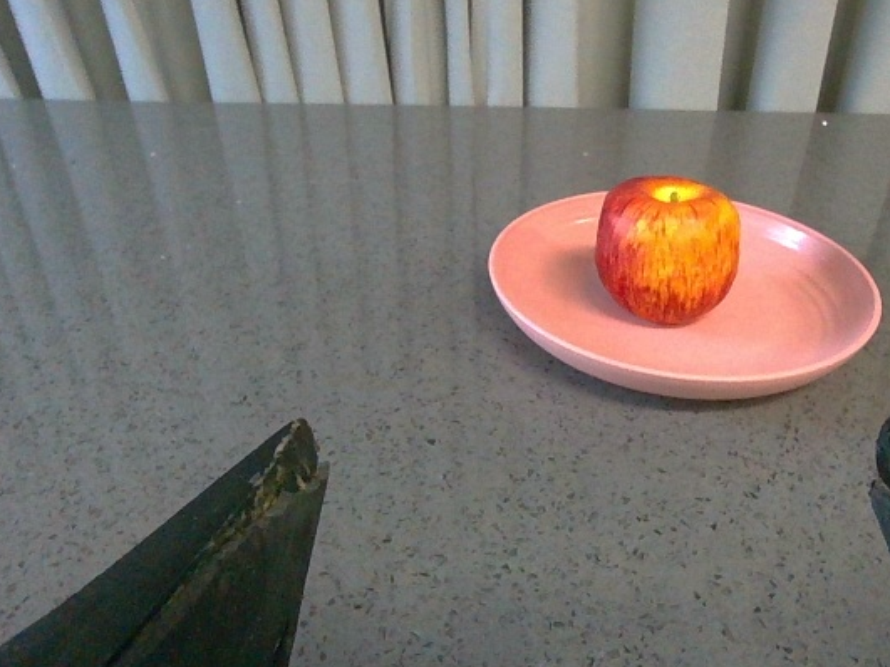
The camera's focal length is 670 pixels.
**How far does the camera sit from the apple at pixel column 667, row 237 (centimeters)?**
30.0

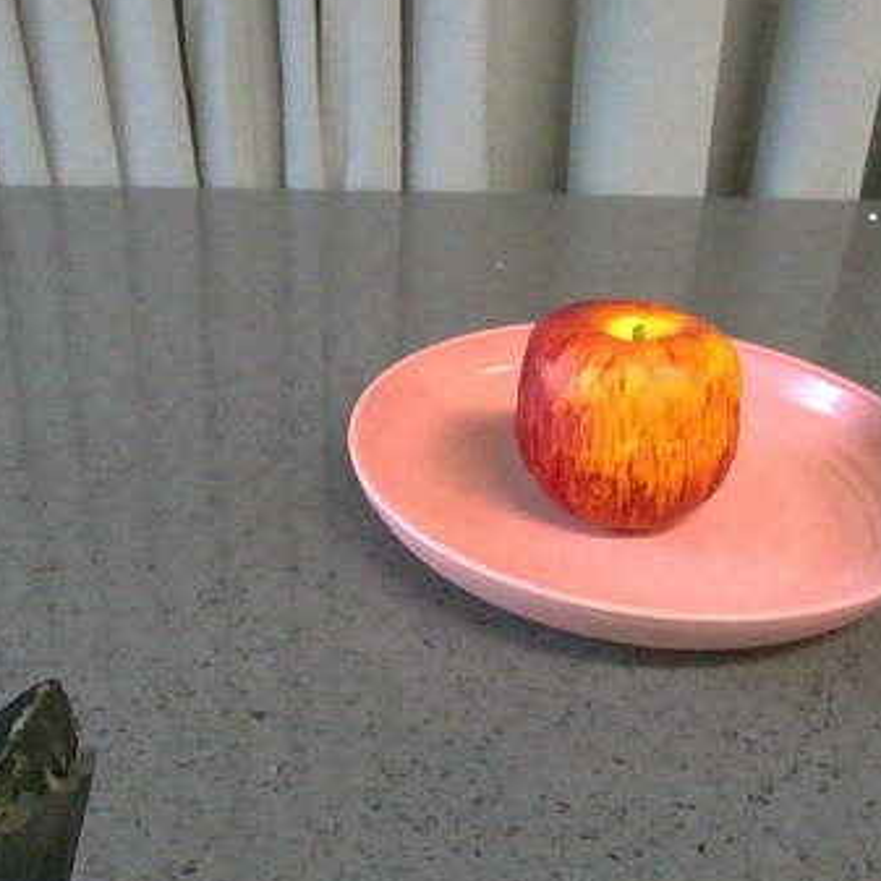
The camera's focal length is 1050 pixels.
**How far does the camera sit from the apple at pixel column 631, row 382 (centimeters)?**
29.9

